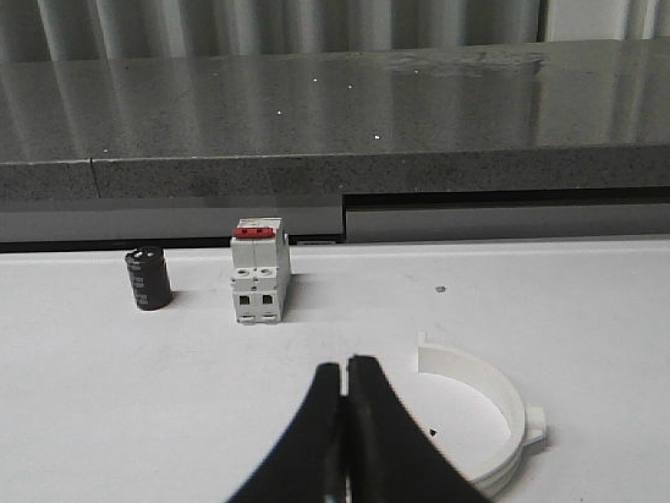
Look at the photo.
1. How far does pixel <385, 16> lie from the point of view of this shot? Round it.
104 cm
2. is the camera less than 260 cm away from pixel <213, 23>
yes
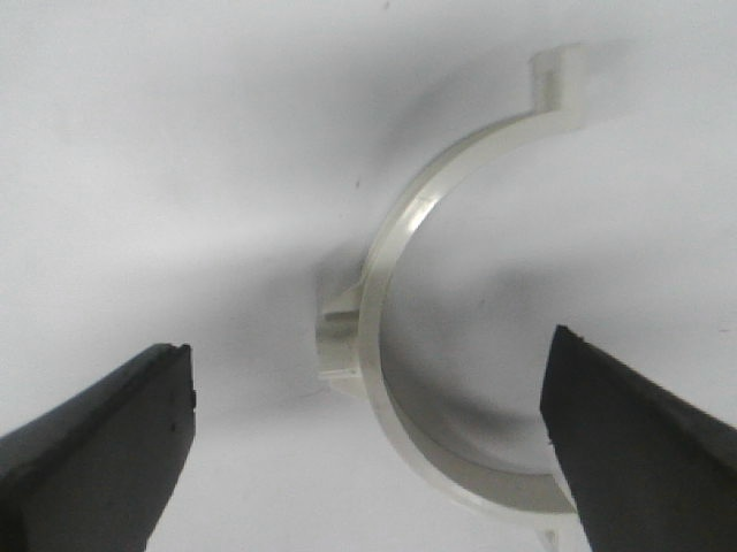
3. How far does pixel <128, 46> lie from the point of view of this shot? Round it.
15 cm
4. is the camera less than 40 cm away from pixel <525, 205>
yes
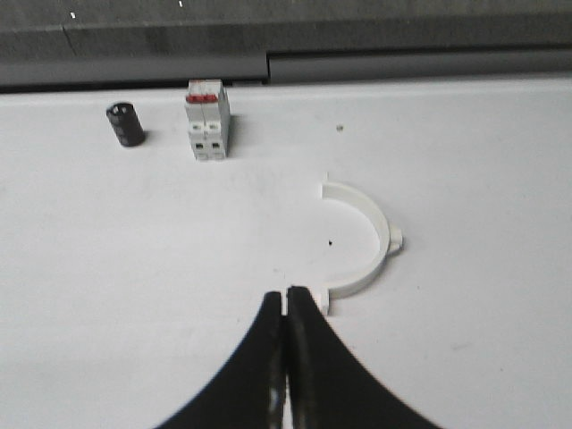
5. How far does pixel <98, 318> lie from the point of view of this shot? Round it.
38 cm
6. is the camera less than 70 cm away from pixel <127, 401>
yes
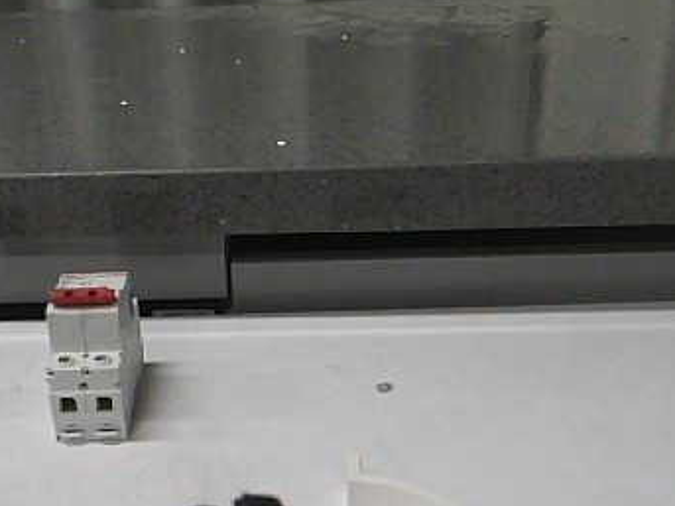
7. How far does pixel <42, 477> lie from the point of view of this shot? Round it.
43 cm
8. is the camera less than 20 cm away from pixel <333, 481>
no
